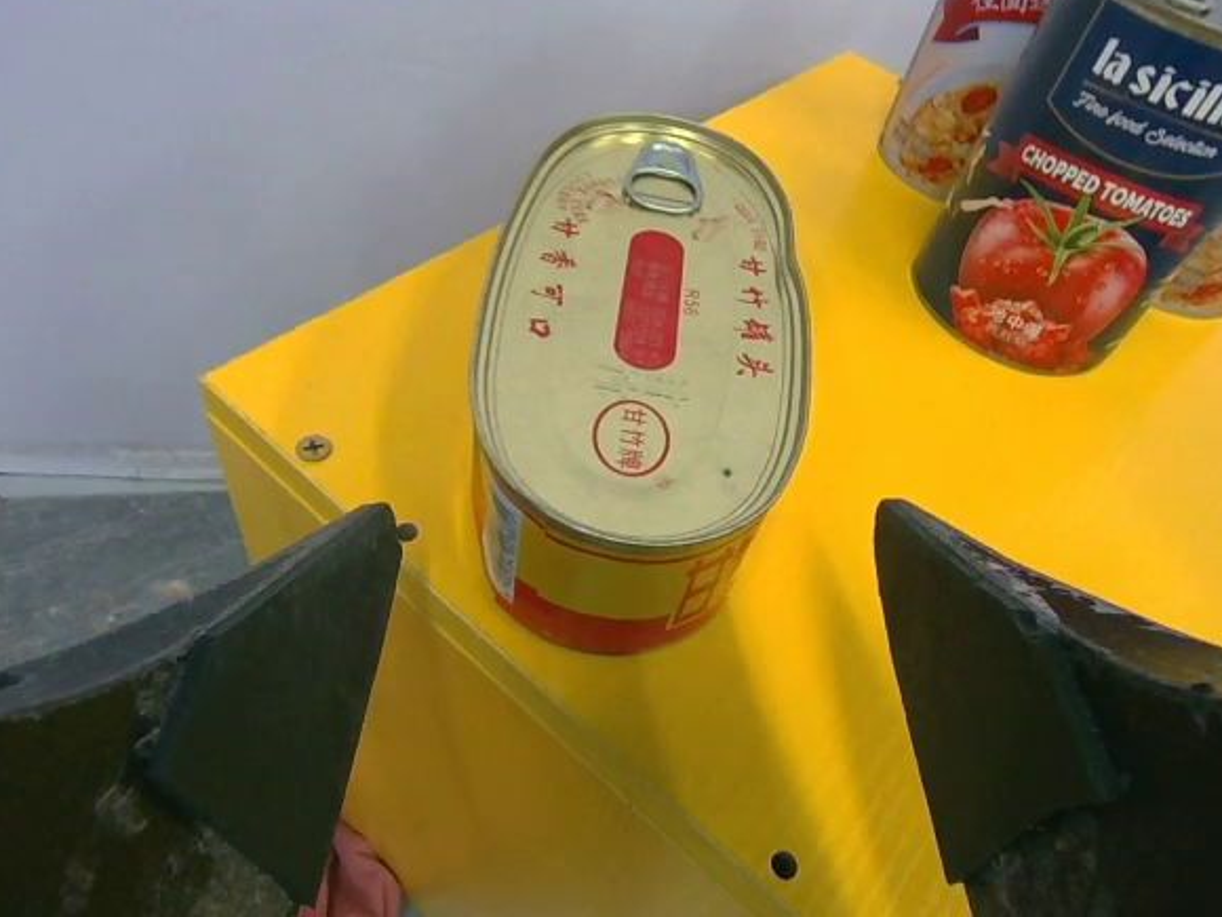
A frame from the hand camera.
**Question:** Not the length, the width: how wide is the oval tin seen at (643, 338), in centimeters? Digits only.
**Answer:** 7.0

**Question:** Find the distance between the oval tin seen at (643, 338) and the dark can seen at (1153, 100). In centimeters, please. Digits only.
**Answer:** 14.1

